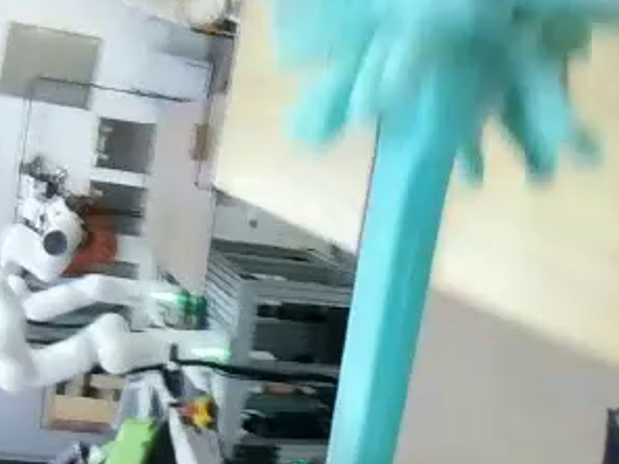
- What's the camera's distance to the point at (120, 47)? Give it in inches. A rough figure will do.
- It's 233 inches away.
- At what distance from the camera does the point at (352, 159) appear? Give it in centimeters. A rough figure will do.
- About 44 centimeters from the camera.
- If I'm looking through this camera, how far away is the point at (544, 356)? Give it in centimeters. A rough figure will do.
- 77 centimeters or so.
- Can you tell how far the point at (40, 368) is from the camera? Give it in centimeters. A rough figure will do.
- The camera is 208 centimeters from the point at (40, 368).
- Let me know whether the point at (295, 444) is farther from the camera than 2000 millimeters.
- Yes
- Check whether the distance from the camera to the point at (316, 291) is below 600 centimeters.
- Yes
